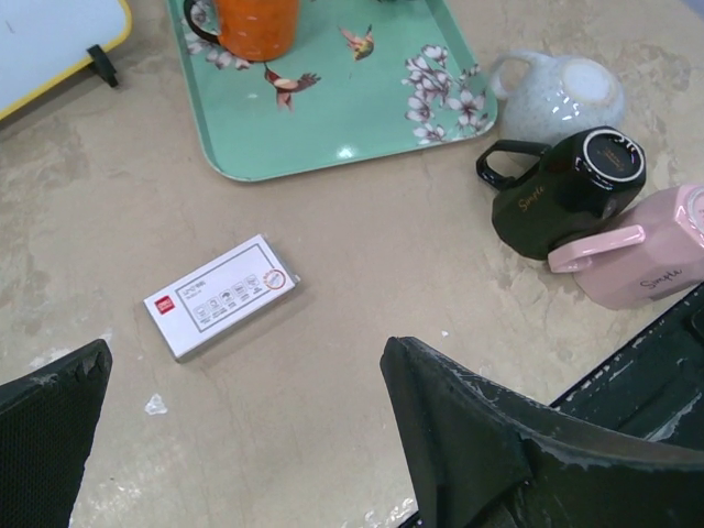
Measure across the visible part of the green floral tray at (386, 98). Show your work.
Physical size ≈ 30.6 cm
Edge pixels: (191, 95), (465, 40)
Apparent size = √((465 - 191)² + (95 - 40)²) = 279 px
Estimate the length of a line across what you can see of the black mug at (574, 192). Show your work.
Physical size ≈ 12.0 cm
Edge pixels: (493, 203), (643, 183)
Apparent size = √((643 - 493)² + (203 - 183)²) = 151 px
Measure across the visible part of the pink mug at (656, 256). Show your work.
Physical size ≈ 7.4 cm
Edge pixels: (632, 208), (674, 292)
Apparent size = √((674 - 632)² + (292 - 208)²) = 94 px
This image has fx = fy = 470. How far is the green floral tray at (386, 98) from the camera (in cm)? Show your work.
Depth = focal length · physical size / apparent size = 470 · 30.6 / 279 = 51.5 cm
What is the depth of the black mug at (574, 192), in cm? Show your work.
Depth = focal length · physical size / apparent size = 470 · 12.0 / 151 = 37.4 cm
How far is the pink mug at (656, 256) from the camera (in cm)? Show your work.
Depth = focal length · physical size / apparent size = 470 · 7.4 / 94 = 37.0 cm
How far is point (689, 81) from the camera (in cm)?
53.3
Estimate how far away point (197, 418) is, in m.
0.379
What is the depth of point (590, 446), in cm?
7.0
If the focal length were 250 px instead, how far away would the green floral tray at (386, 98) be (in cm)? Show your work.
Depth = focal length · physical size / apparent size = 250 · 30.6 / 279 = 27.4 cm
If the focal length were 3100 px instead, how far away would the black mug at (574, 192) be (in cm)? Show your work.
Depth = focal length · physical size / apparent size = 3100 · 12.0 / 151 = 246.4 cm
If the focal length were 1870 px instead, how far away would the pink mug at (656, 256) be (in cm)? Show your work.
Depth = focal length · physical size / apparent size = 1870 · 7.4 / 94 = 147.2 cm
